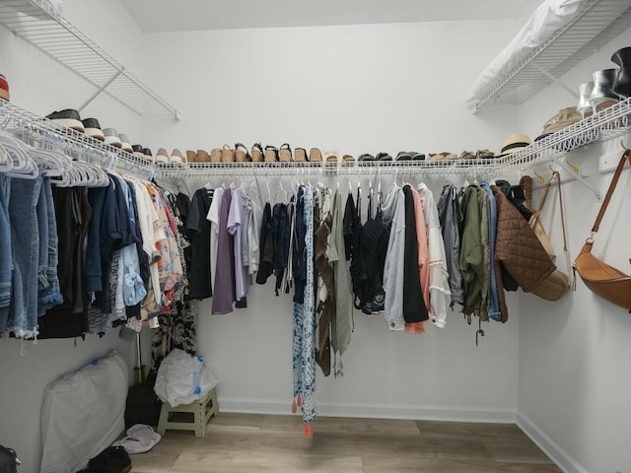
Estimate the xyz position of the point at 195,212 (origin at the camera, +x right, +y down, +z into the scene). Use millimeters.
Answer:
(-763, -154, 1925)

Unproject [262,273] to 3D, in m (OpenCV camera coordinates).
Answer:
(-0.34, 0.24, 1.95)

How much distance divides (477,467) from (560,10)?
94.6 inches

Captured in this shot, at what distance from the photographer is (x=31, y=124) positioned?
3.86ft

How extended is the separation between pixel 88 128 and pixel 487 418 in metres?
3.23

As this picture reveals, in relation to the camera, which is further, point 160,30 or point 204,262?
point 160,30

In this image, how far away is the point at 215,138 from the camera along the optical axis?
244cm

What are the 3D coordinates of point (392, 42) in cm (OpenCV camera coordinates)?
(60, -151, 235)

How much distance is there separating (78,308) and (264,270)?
98 cm

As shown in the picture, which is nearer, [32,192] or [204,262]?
[32,192]

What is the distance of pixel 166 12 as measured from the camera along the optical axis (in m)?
2.29

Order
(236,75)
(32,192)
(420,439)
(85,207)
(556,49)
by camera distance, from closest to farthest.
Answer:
(32,192) → (85,207) → (556,49) → (420,439) → (236,75)

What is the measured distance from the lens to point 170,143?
8.11ft

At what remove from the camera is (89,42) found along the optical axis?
151cm

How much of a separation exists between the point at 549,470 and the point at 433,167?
1.94m

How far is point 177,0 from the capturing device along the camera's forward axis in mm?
2203

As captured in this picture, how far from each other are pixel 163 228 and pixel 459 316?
6.99 ft

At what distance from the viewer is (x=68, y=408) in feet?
5.42

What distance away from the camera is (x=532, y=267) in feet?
5.21

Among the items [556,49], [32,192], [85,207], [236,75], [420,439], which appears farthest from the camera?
[236,75]

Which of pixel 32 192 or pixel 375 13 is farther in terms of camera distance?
pixel 375 13

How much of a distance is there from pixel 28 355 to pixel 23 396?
200 mm

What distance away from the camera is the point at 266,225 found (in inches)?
78.2
